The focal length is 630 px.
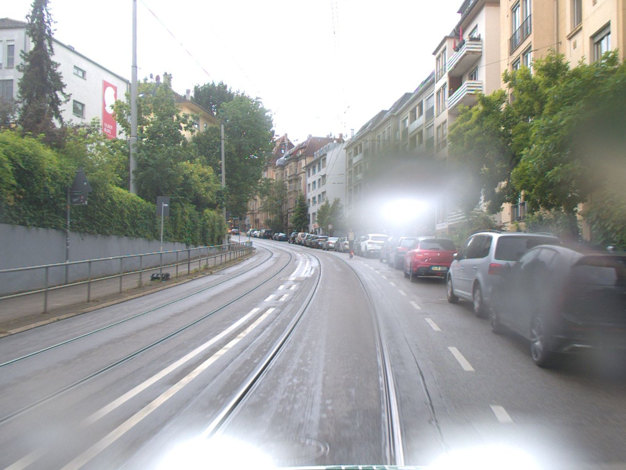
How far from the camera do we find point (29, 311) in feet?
42.0

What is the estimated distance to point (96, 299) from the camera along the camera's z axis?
15.0m

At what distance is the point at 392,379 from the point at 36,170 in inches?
521

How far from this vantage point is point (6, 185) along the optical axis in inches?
606

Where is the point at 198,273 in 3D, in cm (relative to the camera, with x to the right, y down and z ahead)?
(-442, 142, 2457)

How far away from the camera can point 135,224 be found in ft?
82.5

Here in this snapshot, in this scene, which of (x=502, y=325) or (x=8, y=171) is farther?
(x=8, y=171)

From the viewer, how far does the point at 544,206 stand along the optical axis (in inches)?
940

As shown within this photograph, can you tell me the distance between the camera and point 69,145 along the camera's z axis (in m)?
20.2

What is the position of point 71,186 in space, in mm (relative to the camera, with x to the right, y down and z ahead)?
(-7081, -1349, 18861)

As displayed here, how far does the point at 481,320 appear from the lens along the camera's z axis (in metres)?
11.5

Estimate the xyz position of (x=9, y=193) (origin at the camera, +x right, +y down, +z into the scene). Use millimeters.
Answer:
(-7311, -947, 15581)

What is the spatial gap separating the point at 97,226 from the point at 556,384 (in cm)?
1761

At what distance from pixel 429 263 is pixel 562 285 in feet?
44.1

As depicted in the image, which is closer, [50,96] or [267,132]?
[50,96]

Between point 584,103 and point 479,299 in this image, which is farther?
point 584,103

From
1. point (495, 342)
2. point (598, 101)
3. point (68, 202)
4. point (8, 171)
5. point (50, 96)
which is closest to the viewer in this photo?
point (495, 342)

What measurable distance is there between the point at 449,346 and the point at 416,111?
204ft

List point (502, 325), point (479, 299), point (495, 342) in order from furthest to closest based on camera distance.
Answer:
point (479, 299) → point (502, 325) → point (495, 342)

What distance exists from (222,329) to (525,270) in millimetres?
4907

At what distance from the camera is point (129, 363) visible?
7.85m

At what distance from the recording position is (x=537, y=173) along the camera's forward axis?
16.8m

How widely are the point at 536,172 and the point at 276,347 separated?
11.0m
